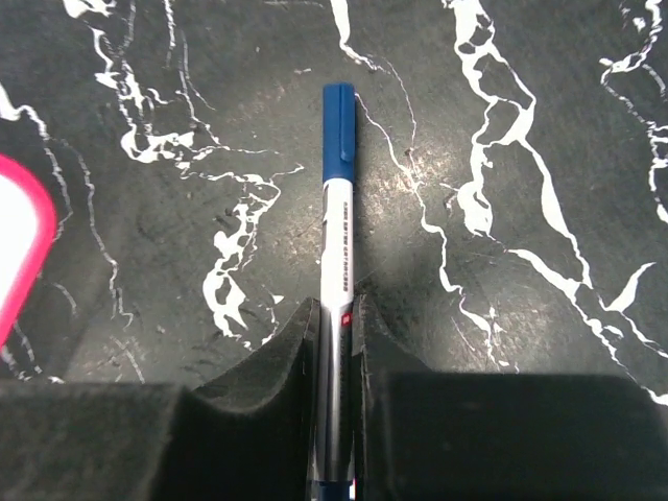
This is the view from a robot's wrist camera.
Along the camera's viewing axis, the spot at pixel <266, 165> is 0.182 metres out.
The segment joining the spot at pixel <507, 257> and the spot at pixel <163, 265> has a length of 0.138 metres.
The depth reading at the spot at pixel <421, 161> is 0.172 metres.
